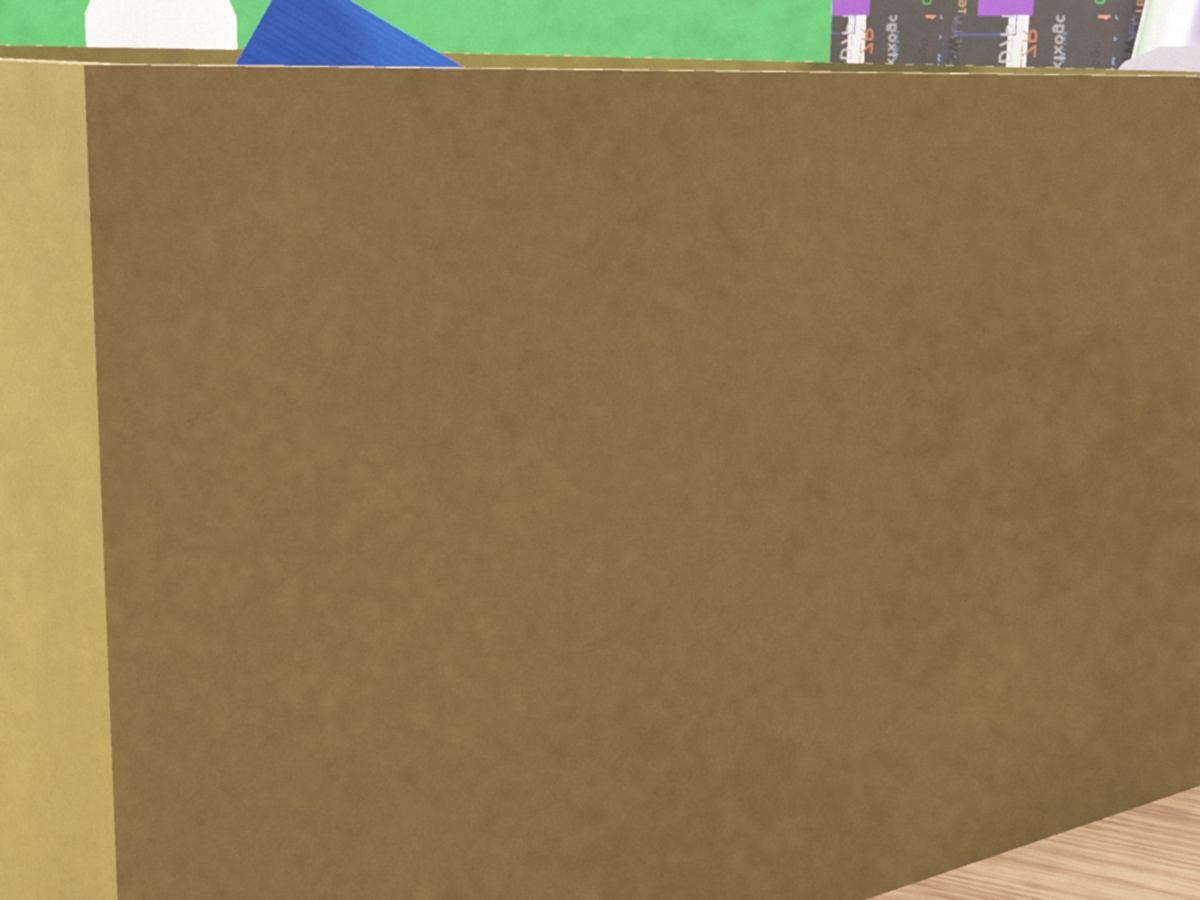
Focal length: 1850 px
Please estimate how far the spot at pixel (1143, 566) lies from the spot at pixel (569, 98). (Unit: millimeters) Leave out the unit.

193

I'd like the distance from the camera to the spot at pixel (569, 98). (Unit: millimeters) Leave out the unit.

307

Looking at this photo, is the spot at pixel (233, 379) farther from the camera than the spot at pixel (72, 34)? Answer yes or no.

no

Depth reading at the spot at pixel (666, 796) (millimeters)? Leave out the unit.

349

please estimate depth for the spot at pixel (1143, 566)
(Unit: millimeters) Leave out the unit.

422

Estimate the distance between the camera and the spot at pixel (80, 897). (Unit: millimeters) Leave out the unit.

300

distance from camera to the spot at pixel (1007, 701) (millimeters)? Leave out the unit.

403

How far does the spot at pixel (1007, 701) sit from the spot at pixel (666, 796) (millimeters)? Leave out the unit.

94

